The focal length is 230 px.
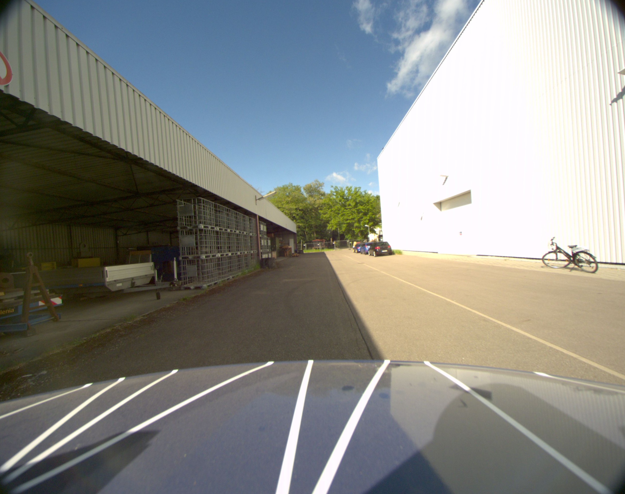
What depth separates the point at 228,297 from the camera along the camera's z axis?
7.83 m

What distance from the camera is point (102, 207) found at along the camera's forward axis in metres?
14.2

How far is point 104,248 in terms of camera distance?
19.5 metres

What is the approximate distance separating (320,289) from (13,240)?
19.4 meters

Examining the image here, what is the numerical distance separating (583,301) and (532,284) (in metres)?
1.99

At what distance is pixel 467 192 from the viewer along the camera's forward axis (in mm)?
15097

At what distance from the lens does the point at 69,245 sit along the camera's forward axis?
55.2 feet

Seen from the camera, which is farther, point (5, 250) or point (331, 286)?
point (5, 250)

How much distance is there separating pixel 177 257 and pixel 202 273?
113cm

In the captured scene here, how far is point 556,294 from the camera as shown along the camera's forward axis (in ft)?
19.2

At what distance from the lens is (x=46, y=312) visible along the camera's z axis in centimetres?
432

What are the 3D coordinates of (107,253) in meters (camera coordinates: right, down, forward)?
(-17.97, 0.54, 19.74)

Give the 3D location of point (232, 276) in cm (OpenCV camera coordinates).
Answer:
(-393, 146, 1110)

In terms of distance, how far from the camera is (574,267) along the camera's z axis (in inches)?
296

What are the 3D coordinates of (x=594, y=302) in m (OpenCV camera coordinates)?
(6.19, 1.22, 4.98)

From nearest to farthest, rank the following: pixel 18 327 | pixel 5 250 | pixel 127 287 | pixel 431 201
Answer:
pixel 18 327, pixel 127 287, pixel 5 250, pixel 431 201

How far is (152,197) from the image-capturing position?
13.9 m

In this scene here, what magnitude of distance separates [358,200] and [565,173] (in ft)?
139

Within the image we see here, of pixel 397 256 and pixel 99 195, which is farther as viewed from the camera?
pixel 397 256

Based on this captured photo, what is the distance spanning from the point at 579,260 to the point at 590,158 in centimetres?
398

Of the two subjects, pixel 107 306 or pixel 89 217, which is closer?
pixel 107 306

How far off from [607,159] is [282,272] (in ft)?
47.5

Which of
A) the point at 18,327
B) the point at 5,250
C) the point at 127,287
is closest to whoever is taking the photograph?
the point at 18,327
